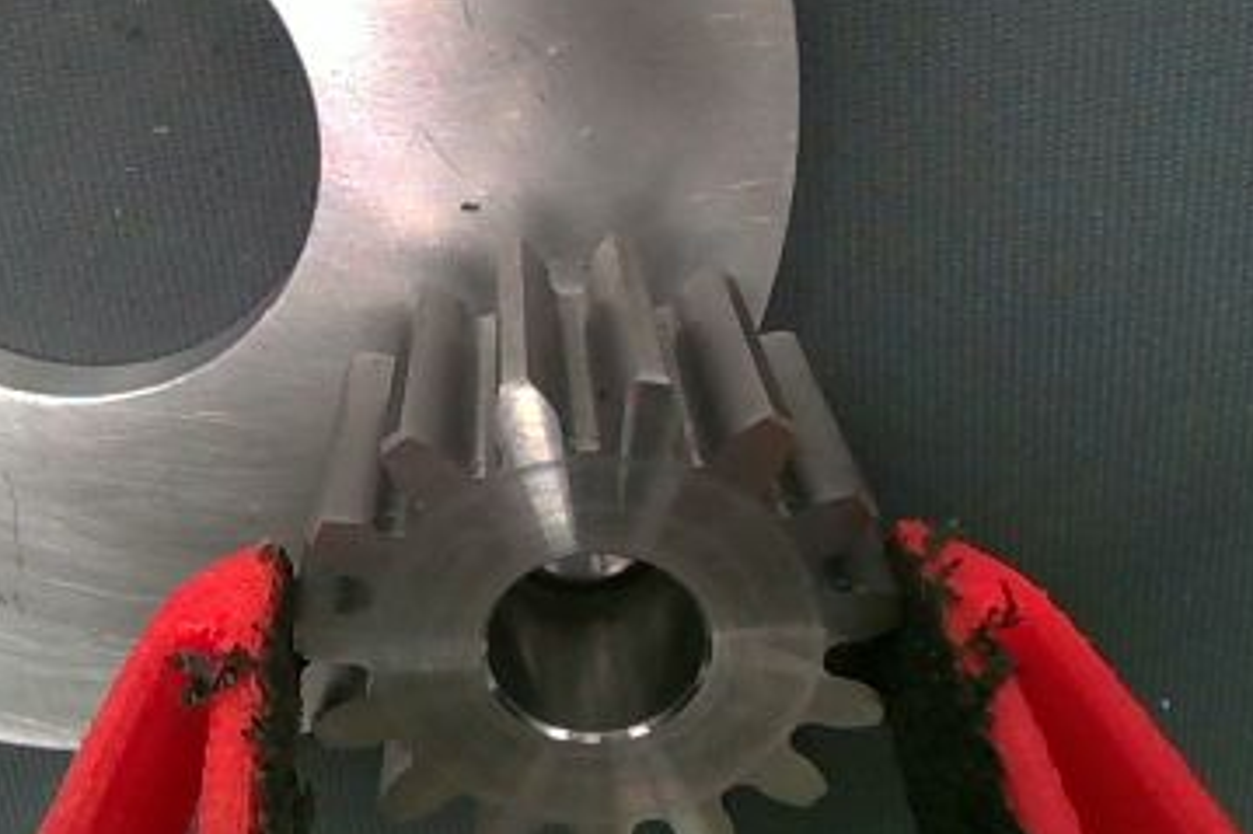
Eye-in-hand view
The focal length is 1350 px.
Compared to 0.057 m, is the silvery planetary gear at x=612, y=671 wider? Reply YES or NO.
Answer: NO
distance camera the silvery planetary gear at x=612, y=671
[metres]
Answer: 0.10 m
